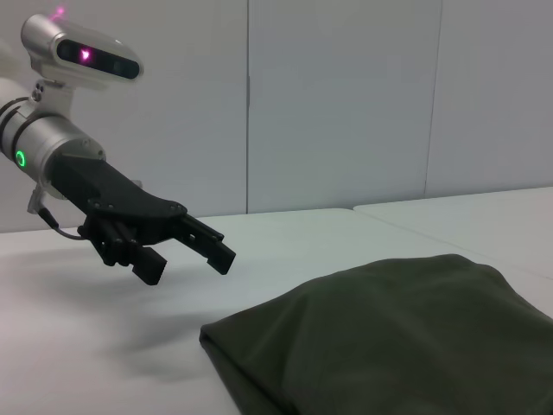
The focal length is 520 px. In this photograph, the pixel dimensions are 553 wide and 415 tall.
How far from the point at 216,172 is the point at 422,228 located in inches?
13.29

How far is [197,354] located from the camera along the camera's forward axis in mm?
409

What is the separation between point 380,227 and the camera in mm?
809

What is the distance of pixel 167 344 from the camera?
1.390 feet

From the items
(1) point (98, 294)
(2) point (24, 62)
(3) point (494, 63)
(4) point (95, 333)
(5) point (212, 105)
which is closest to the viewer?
(4) point (95, 333)

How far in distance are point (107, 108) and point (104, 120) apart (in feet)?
0.06

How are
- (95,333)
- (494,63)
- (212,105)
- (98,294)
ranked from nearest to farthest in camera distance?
1. (95,333)
2. (98,294)
3. (212,105)
4. (494,63)

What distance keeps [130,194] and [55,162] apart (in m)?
0.08

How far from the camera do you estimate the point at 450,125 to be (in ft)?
3.42

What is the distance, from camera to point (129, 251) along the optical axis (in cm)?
41.2

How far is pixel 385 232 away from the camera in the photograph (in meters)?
0.79

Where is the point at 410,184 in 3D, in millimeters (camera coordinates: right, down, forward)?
(255, -48, 1035)

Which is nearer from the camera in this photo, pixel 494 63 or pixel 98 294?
pixel 98 294

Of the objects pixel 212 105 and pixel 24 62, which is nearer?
pixel 24 62

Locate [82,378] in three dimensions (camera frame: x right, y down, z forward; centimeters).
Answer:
(-14.0, 11.9, 37.2)

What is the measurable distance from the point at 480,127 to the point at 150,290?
804mm

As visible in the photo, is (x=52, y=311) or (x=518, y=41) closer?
(x=52, y=311)

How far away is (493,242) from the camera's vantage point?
2.422ft

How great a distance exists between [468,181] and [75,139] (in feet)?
2.76

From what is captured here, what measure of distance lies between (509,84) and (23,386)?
3.398 ft

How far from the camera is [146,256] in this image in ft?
1.34

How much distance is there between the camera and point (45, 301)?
50.6cm

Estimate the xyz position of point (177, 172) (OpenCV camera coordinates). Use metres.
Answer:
(-0.163, -0.057, 0.822)
